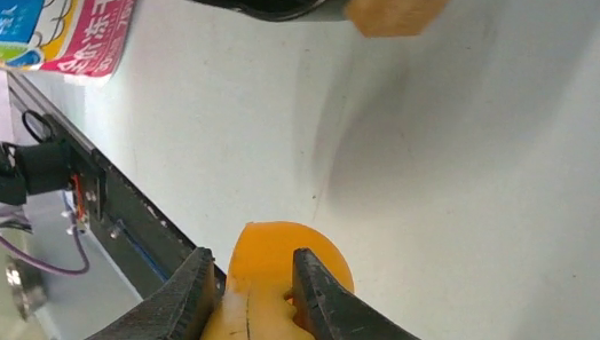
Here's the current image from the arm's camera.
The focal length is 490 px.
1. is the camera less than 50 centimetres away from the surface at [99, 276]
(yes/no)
No
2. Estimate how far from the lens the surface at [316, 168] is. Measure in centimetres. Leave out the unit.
29.8
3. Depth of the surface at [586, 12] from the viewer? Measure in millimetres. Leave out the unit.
184
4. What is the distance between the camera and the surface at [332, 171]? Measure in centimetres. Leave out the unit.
28.8
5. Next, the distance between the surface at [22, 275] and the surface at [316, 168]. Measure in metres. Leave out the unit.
0.775
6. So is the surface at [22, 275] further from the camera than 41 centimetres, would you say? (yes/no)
Yes
